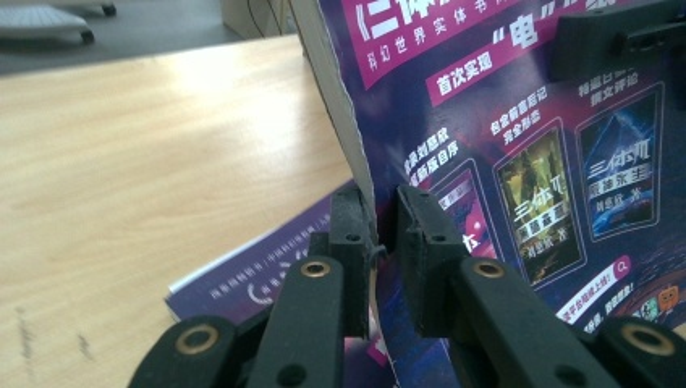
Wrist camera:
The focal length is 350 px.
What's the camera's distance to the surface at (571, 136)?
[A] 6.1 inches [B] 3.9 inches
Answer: [A]
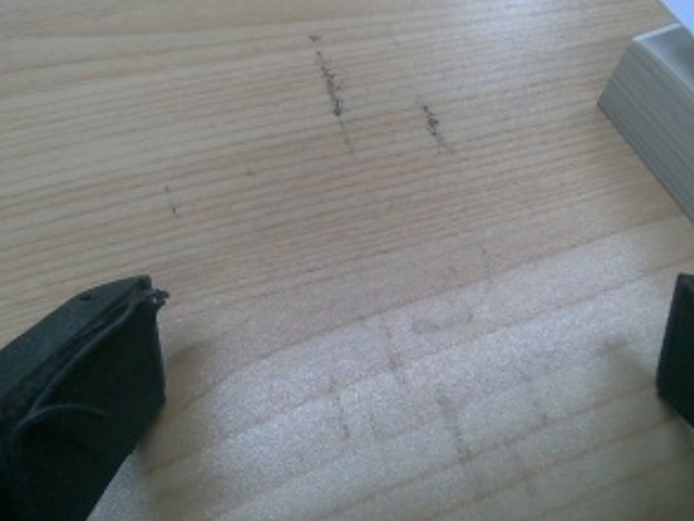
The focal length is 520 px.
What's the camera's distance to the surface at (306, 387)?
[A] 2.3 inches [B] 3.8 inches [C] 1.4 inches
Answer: [B]
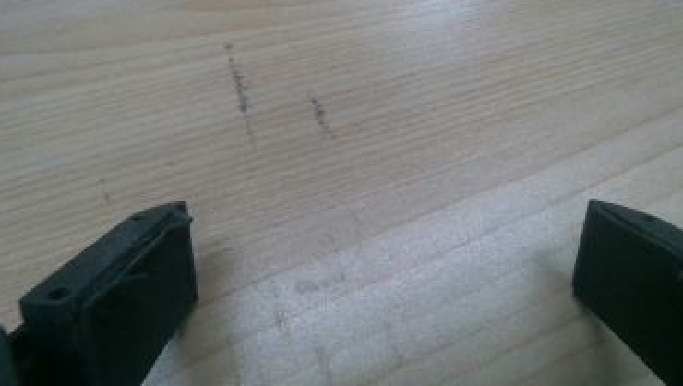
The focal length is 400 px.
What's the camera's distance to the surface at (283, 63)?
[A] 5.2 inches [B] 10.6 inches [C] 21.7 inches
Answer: [A]
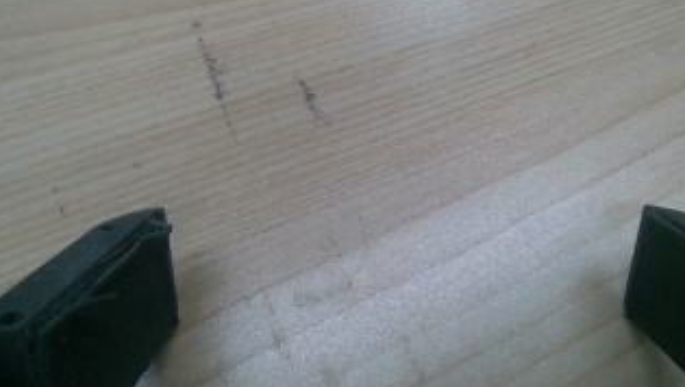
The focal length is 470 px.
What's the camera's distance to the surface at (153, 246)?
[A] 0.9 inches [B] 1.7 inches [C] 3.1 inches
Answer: [C]
